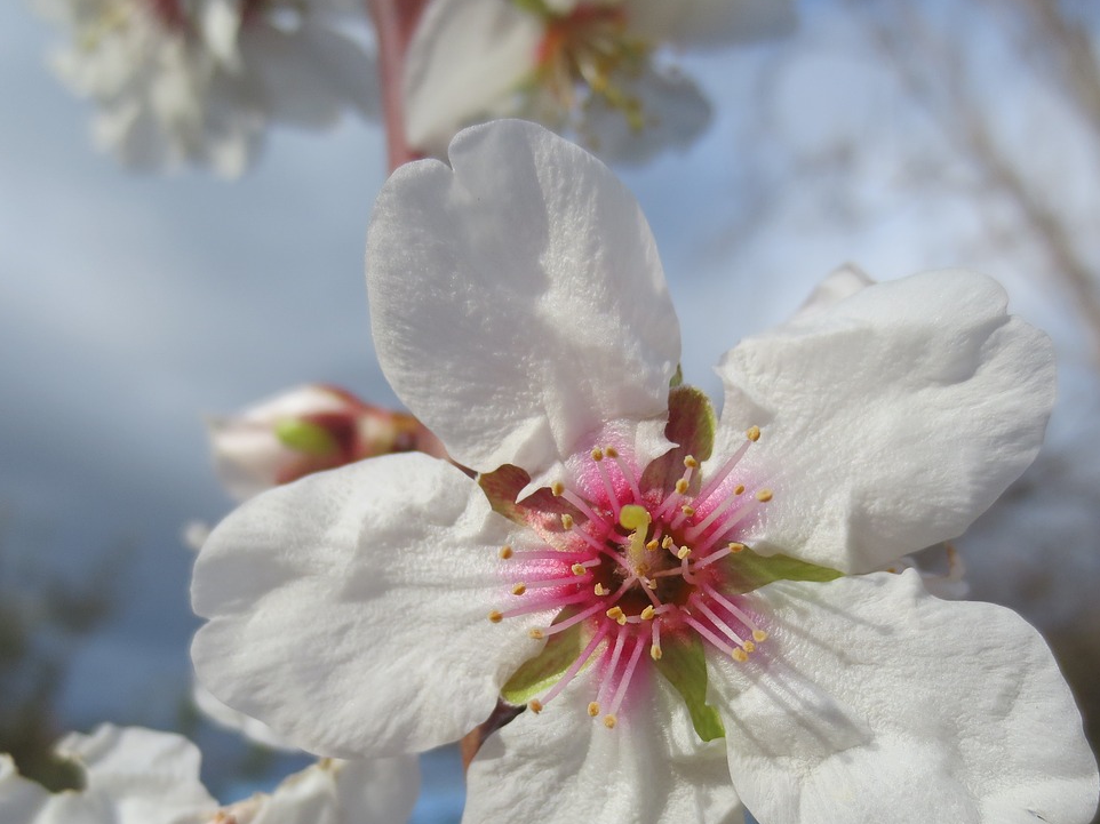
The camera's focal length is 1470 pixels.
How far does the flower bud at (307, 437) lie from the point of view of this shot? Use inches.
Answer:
3.3 in
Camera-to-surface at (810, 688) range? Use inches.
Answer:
2.5 in
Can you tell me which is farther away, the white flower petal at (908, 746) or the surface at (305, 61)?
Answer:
the surface at (305, 61)
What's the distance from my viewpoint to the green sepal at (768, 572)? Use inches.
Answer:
2.6 in
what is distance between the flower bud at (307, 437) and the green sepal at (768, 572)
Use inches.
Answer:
1.3 in
